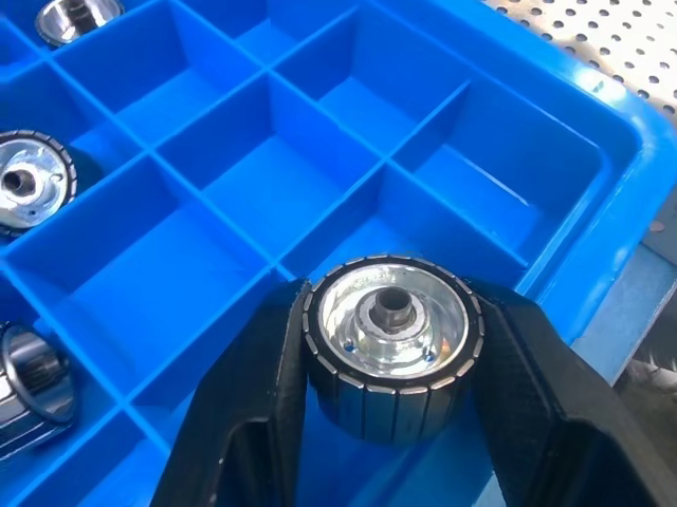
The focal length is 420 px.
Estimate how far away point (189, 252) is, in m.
0.147
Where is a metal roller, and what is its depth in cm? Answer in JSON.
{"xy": [394, 327], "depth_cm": 8.3}
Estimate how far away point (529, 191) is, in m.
0.157
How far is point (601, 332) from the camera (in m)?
0.149
